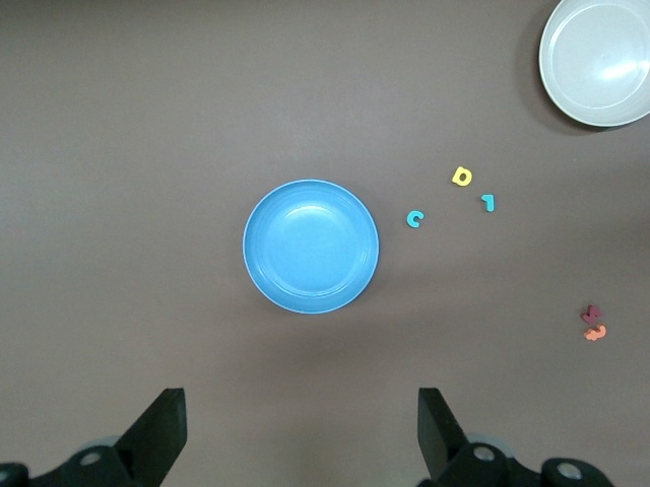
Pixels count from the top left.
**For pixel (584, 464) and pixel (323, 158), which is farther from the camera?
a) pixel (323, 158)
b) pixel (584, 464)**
a) pixel (323, 158)

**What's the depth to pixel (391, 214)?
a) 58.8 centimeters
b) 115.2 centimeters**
a) 58.8 centimeters

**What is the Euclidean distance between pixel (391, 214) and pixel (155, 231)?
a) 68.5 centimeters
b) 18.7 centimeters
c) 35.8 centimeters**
c) 35.8 centimeters

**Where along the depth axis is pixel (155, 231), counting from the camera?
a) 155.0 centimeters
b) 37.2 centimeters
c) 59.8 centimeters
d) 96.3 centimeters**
c) 59.8 centimeters

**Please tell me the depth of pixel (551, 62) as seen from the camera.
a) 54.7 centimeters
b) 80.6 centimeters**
a) 54.7 centimeters

